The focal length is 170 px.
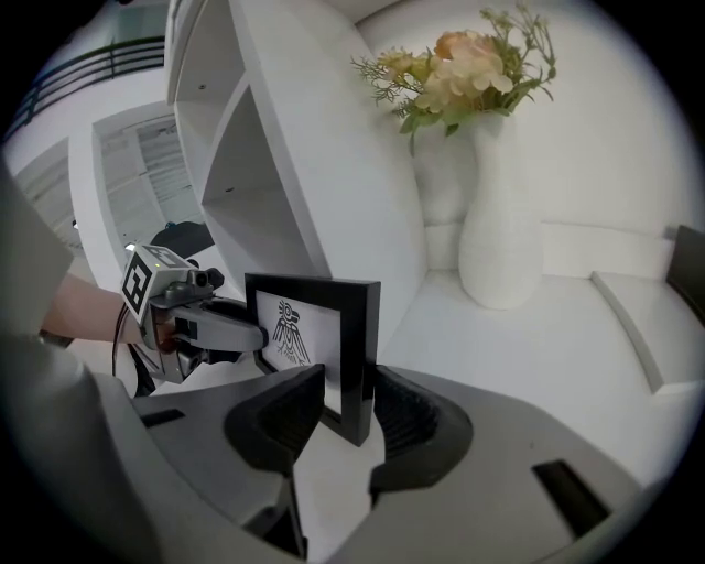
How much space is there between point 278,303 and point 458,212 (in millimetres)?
274

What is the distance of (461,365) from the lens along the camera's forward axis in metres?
0.124

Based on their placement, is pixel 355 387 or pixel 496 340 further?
pixel 496 340

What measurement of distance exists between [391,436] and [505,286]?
18.0 cm

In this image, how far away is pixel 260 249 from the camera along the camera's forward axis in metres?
0.314

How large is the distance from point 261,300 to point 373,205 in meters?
0.129

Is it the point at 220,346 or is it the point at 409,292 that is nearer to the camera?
the point at 220,346

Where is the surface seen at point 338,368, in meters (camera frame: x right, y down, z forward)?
(-0.007, 0.054, 0.100)

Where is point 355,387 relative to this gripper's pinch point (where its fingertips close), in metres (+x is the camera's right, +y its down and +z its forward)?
(0.011, 0.012, -0.011)

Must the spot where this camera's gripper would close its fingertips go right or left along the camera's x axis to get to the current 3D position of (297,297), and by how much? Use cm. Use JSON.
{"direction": "left", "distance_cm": 2.9}

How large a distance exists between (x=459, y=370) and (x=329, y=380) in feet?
0.366

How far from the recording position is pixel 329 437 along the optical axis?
0.103m

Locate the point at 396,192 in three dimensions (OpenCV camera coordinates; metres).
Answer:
(0.052, -0.102, 0.167)

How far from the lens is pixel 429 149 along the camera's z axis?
0.633 ft

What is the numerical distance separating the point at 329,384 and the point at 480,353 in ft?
0.453

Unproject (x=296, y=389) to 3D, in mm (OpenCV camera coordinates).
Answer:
(-27, 54, 75)

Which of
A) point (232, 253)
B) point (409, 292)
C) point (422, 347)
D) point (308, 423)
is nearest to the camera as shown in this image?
point (308, 423)

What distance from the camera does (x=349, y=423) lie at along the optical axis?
9.9 centimetres

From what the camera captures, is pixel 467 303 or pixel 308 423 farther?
pixel 467 303

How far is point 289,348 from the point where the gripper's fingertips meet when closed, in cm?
4.6

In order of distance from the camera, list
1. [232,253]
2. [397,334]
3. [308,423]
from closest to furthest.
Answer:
[308,423] → [397,334] → [232,253]

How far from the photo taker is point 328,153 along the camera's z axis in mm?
93

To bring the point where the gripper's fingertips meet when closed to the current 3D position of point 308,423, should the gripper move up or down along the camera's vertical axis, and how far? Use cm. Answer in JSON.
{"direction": "down", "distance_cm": 3.1}

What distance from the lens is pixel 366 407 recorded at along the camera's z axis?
0.318 ft

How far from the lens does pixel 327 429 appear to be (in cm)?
11.0

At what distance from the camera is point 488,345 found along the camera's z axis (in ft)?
0.421

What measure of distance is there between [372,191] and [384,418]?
0.171 meters
